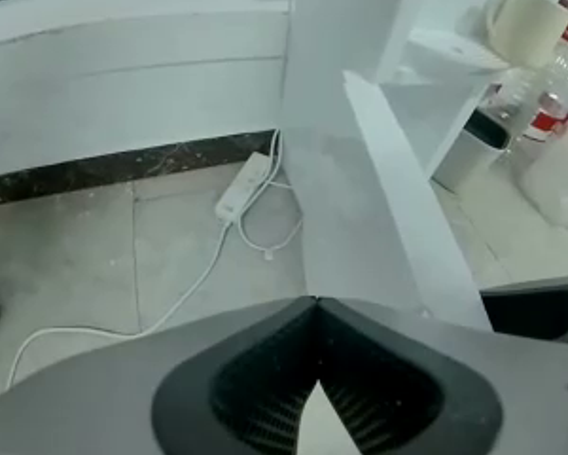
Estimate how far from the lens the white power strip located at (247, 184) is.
641 millimetres
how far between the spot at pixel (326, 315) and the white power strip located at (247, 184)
561 millimetres
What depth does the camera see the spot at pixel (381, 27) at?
231 millimetres
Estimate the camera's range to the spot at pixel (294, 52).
455 millimetres
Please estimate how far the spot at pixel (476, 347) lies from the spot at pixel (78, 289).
658 millimetres
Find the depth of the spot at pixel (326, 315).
104 millimetres
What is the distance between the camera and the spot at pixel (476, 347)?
71 millimetres
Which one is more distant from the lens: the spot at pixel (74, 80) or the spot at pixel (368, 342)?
the spot at pixel (74, 80)
